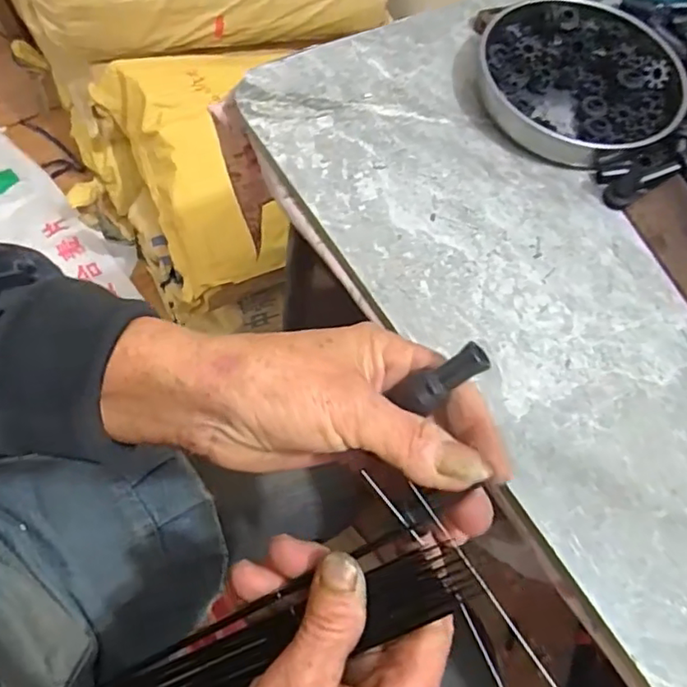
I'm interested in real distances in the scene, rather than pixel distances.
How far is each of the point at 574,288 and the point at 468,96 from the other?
165 mm

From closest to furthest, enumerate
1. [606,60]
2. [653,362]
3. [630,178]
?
1. [653,362]
2. [630,178]
3. [606,60]

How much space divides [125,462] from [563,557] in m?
0.309

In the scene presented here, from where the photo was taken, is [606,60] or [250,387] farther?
[606,60]

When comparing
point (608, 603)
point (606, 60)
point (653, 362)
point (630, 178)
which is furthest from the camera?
point (606, 60)

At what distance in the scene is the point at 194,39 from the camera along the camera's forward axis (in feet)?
3.423

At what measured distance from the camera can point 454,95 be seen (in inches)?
16.83

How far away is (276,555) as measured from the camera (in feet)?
0.850

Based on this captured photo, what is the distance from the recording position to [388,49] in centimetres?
43.6

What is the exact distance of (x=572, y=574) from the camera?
29.5 cm

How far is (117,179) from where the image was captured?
1.184 m

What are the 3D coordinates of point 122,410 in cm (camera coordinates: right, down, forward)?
(-9.1, 2.7, 24.0)

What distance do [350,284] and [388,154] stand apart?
102 mm

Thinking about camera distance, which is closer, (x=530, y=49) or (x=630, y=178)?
(x=630, y=178)

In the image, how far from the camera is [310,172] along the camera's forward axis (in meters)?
0.378

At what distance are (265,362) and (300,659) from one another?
11.1 cm

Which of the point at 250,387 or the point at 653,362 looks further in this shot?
the point at 653,362

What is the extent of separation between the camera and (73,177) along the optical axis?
133.8 centimetres

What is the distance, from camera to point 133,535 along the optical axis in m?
0.428

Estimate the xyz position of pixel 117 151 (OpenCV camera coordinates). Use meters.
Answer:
(-0.448, -0.381, 1.150)

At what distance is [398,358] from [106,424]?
126mm

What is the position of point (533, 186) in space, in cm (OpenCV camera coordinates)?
(12.6, -10.4, 39.5)

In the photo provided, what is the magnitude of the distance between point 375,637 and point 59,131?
1490 millimetres
